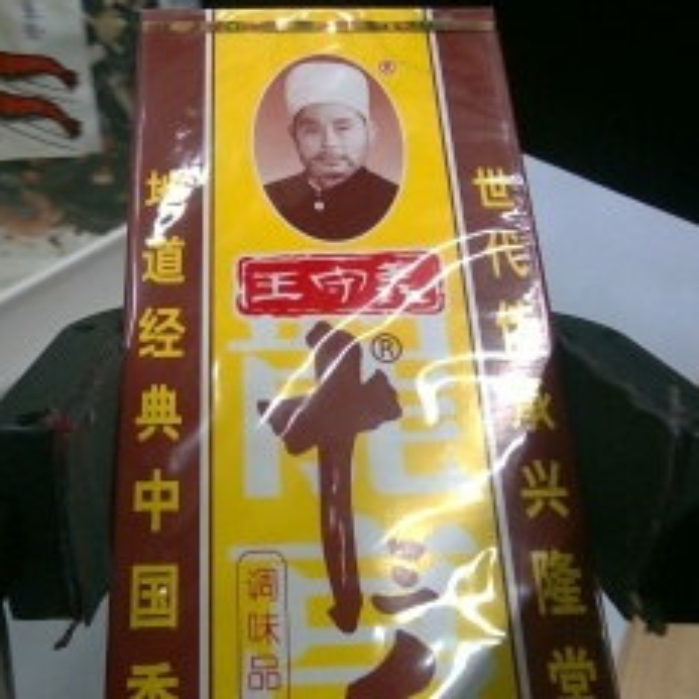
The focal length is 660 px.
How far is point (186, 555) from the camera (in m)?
0.07
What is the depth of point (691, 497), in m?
0.06
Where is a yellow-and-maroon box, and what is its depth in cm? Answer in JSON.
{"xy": [352, 537], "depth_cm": 7.3}
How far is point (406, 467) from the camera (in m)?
0.08
